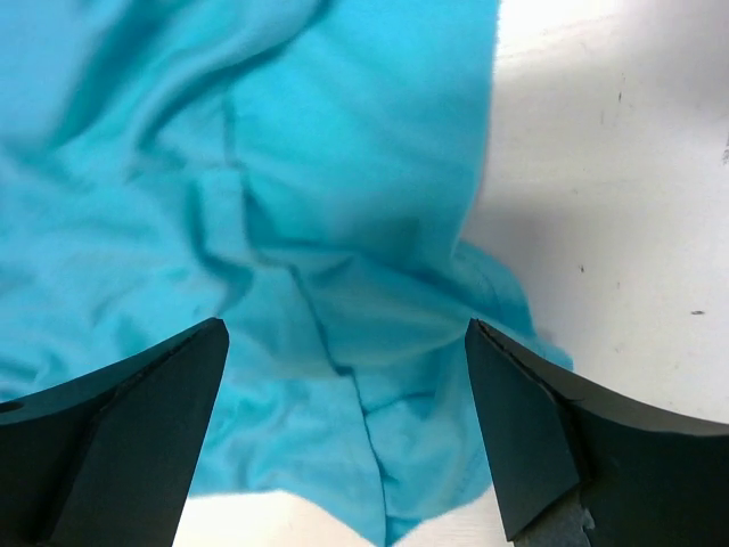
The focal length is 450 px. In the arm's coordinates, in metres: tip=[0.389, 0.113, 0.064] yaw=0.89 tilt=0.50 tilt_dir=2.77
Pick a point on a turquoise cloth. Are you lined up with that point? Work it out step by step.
Turquoise cloth: at (262, 164)
Where the gripper would land: (370, 271)
Error right in the image ≈ -0.046 m
Error up in the image ≈ 0.045 m
Image right, in the arm's axes = (cos(yaw), sin(yaw)) = (cos(0.89), sin(0.89)) = (0.629, 0.777)
Image up, in the arm's axes = (-sin(yaw), cos(yaw)) = (-0.777, 0.629)
Move = error right * image right + error up * image up = -0.046 * (0.629, 0.777) + 0.045 * (-0.777, 0.629) = (-0.064, -0.007) m
New position = tip + move = (0.389, 0.113) + (-0.064, -0.007) = (0.325, 0.106) m
Distance to move = sqrt((-0.064)^2 + (-0.007)^2) = 0.064 m
Lined up (within 0.02 m)? 0.064 >= 0.02, so no
